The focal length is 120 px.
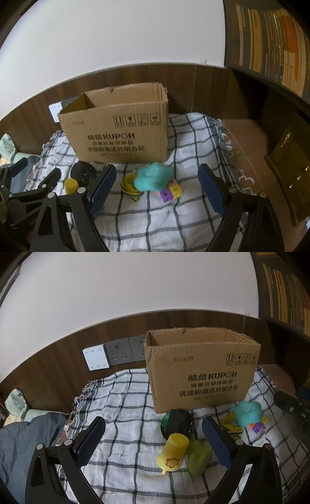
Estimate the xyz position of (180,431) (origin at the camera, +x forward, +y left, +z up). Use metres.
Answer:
(0.169, -0.042, -0.074)

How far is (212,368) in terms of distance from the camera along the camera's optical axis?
0.610 feet

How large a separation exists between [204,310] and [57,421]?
81.1 centimetres

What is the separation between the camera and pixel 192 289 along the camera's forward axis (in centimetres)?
28.3

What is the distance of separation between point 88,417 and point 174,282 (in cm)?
47.9

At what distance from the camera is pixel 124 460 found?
179 millimetres

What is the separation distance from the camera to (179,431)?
0.17 meters

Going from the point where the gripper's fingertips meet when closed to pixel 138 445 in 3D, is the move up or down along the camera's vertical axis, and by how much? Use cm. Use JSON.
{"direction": "down", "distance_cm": 8.0}

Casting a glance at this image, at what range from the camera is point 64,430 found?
9.90 inches

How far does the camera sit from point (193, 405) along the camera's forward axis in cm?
24.1

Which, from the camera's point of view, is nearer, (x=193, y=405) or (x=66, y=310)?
(x=193, y=405)

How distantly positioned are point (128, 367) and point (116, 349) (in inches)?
3.09

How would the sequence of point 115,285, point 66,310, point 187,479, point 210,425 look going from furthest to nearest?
point 66,310, point 115,285, point 187,479, point 210,425

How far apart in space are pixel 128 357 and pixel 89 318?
21.0cm

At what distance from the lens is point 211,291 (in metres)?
0.28

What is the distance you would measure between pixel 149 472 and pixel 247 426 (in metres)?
0.21

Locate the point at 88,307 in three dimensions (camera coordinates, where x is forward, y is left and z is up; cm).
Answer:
(31.1, 23.0, 26.7)

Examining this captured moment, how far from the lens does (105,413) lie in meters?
0.26

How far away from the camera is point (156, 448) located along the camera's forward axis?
0.634ft

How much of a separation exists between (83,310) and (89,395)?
30.6 centimetres

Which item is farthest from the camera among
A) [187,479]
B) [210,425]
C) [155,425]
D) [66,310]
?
[66,310]

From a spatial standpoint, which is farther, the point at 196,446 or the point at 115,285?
the point at 115,285

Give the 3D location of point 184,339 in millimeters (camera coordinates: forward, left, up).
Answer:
(297, -84, 117)

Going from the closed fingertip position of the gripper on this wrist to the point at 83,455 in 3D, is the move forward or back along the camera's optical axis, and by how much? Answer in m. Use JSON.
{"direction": "back", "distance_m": 0.072}

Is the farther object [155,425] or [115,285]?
[115,285]

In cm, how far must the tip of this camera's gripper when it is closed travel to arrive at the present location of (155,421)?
10.8

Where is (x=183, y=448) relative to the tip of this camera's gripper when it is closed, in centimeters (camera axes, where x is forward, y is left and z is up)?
(1.2, -4.2, -5.5)
